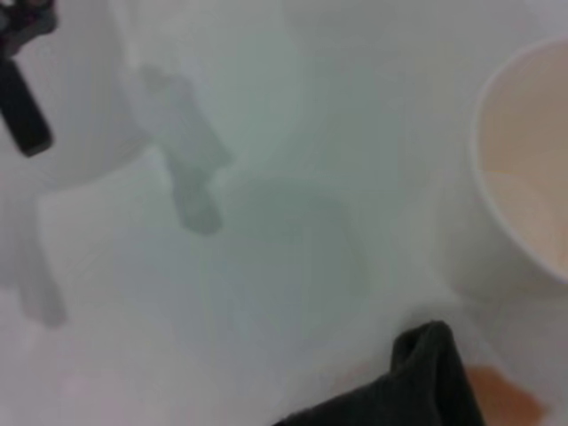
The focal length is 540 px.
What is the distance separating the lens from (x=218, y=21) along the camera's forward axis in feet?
0.814

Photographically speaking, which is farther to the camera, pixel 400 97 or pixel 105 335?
pixel 400 97

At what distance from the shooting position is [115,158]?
230 millimetres

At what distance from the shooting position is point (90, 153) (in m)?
0.230

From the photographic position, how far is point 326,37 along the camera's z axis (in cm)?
24.8

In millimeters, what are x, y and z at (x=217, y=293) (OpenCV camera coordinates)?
(-29, 32, 217)

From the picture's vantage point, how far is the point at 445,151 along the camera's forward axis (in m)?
0.236

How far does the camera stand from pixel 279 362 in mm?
211

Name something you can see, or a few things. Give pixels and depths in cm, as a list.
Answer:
- cup [532, 177]: 23.1 cm
- stains [506, 394]: 21.1 cm

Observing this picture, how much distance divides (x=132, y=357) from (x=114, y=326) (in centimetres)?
1.4

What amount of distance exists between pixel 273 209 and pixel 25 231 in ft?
0.332

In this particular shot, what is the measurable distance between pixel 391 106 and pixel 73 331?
0.163 metres

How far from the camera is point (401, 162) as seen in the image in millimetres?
234

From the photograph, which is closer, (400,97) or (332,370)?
(332,370)

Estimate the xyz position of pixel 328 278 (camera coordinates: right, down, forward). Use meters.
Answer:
(0.016, 0.026, 0.220)

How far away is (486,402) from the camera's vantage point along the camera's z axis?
0.209 metres

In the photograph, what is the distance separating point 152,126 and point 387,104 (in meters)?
0.104
